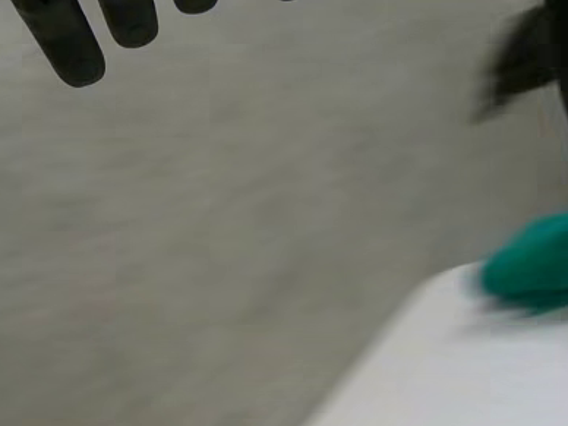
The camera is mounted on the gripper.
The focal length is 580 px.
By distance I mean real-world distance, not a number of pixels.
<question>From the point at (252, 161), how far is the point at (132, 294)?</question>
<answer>26 cm</answer>
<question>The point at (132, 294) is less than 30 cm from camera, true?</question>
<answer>no</answer>
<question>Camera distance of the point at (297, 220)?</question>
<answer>84 cm</answer>
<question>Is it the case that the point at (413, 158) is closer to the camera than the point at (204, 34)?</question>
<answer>no</answer>
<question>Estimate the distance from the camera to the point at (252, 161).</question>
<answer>82 cm</answer>
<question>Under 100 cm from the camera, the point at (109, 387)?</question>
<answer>yes</answer>
